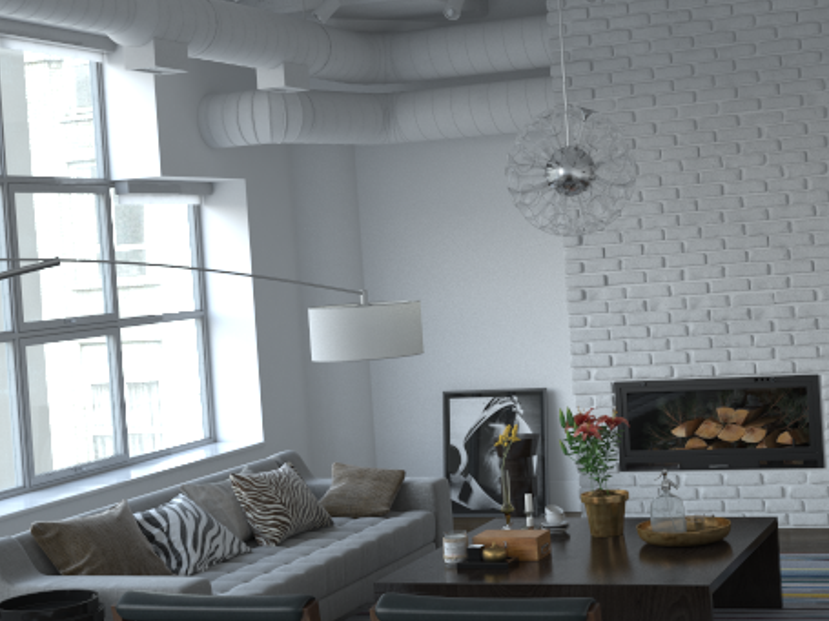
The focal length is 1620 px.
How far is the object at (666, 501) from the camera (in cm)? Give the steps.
Edges: (664, 470), (670, 533)
Physical size ≈ 26.0 cm
Size in pixels = sqrt((670 - 664)^2 + (533 - 470)^2) = 63 px
Distance = focal length * physical size / size in pixels = 1620 * 26.0 / 63 = 668.6 cm
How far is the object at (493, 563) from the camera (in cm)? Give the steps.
Edges: (460, 562), (520, 565)
Physical size ≈ 23.7 cm
Size in pixels = sqrt((520 - 460)^2 + (565 - 562)^2) = 60 px
Distance = focal length * physical size / size in pixels = 1620 * 23.7 / 60 = 639.9 cm
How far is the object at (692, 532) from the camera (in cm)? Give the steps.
Edges: (636, 530), (729, 530)
Physical size ≈ 37.9 cm
Size in pixels = 729 - 636 = 93 px
Distance = focal length * physical size / size in pixels = 1620 * 37.9 / 93 = 660.2 cm
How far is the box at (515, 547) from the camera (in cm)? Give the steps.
Edges: (470, 543), (550, 542)
Physical size ≈ 32.3 cm
Size in pixels = sqrt((550 - 470)^2 + (543 - 542)^2) = 80 px
Distance = focal length * physical size / size in pixels = 1620 * 32.3 / 80 = 654.1 cm
